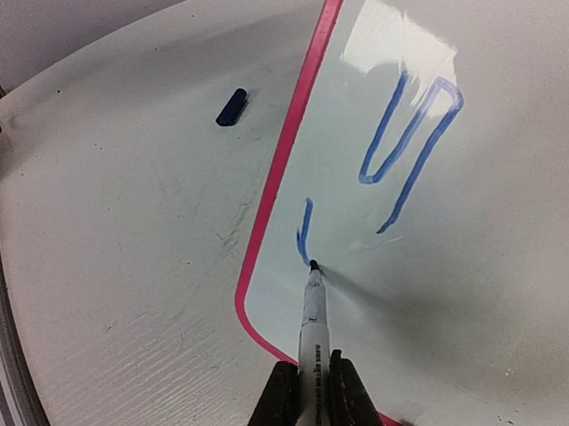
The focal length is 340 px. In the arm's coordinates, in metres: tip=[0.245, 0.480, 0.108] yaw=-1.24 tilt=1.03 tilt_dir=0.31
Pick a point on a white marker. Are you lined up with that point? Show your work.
White marker: at (313, 423)
Where the gripper would land if lowered straight down: (309, 386)
Offset right in the picture ≈ -0.002 m
Offset up in the picture ≈ -0.013 m
Picture right, in the arm's axes = (cos(yaw), sin(yaw)) = (cos(-1.24), sin(-1.24)) = (0.325, -0.946)
Picture up, in the arm's axes = (-sin(yaw), cos(yaw)) = (0.946, 0.325)
Move = offset right * picture right + offset up * picture up = -0.002 * (0.325, -0.946) + (-0.013) * (0.946, 0.325) = (-0.013, -0.002) m
Target = tip + move = (0.245, 0.480) + (-0.013, -0.002) = (0.232, 0.478) m
Distance to move = sqrt((-0.013)^2 + (-0.002)^2) = 0.013 m
Lined up (within 0.02 m)? 0.013 < 0.02, so yes
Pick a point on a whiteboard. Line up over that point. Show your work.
Whiteboard: at (460, 185)
Where the gripper would land if lowered straight down: (309, 386)
Offset right in the picture ≈ 0.045 m
Offset up in the picture ≈ 0.052 m
Picture right, in the arm's axes = (cos(yaw), sin(yaw)) = (cos(-1.24), sin(-1.24)) = (0.325, -0.946)
Picture up, in the arm's axes = (-sin(yaw), cos(yaw)) = (0.946, 0.325)
Move = offset right * picture right + offset up * picture up = 0.045 * (0.325, -0.946) + 0.052 * (0.946, 0.325) = (0.064, -0.026) m
Target = tip + move = (0.245, 0.480) + (0.064, -0.026) = (0.309, 0.454) m
Distance to move = sqrt(0.064^2 + (-0.026)^2) = 0.069 m
Lined up already (within 0.02 m)? 0.069 >= 0.02, so no
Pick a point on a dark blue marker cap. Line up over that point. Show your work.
Dark blue marker cap: at (233, 108)
Where the gripper would land if lowered straight down: (309, 386)
Offset right in the picture ≈ -0.068 m
Offset up in the picture ≈ 0.222 m
Picture right, in the arm's axes = (cos(yaw), sin(yaw)) = (cos(-1.24), sin(-1.24)) = (0.325, -0.946)
Picture up, in the arm's axes = (-sin(yaw), cos(yaw)) = (0.946, 0.325)
Move = offset right * picture right + offset up * picture up = -0.068 * (0.325, -0.946) + 0.222 * (0.946, 0.325) = (0.188, 0.136) m
Target = tip + move = (0.245, 0.480) + (0.188, 0.136) = (0.433, 0.616) m
Distance to move = sqrt(0.188^2 + 0.136^2) = 0.232 m
Lined up already (within 0.02 m)? 0.232 >= 0.02, so no
